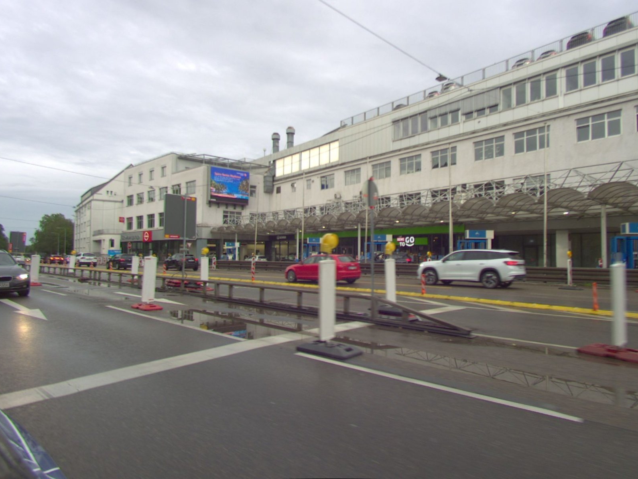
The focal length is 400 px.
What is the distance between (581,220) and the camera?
92.4ft

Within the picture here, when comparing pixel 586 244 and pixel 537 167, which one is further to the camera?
pixel 586 244

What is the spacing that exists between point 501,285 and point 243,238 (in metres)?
46.5

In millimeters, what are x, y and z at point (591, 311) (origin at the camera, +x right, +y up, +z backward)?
(6649, -1713, -9443)

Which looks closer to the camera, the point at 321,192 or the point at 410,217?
the point at 410,217

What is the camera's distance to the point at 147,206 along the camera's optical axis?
6699cm

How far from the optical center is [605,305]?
10.8 meters

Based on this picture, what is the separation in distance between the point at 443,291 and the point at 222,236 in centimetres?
4540

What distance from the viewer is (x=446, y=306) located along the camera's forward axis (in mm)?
11261

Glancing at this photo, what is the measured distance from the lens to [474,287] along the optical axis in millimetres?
18349

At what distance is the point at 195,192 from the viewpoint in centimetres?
5640

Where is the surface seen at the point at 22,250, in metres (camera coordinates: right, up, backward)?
(-29.05, -1.03, -40.22)

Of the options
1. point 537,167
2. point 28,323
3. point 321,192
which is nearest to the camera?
point 28,323

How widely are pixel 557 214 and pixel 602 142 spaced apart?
6.03m

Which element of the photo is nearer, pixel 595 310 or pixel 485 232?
pixel 595 310

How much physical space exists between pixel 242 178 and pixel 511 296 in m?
48.9

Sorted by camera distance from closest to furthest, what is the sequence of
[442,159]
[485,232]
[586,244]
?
[485,232], [586,244], [442,159]

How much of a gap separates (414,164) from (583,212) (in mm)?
17664

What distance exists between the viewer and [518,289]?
15514 millimetres

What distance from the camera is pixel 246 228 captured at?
47.5 m

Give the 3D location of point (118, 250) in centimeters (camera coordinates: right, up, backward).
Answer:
(-3992, -210, -8106)

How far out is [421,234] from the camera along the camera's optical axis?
39.1m

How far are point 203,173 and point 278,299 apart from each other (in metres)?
46.2
